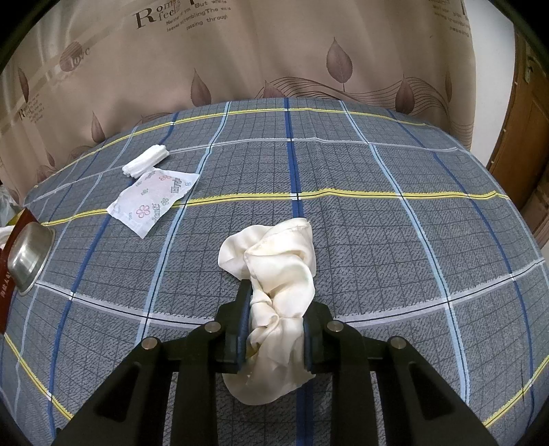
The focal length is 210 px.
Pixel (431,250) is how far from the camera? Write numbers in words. One hundred thirty-three millimetres.
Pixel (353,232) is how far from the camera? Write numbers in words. One hundred fifty-one millimetres.
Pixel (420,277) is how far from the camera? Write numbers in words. One hundred twenty-one millimetres.
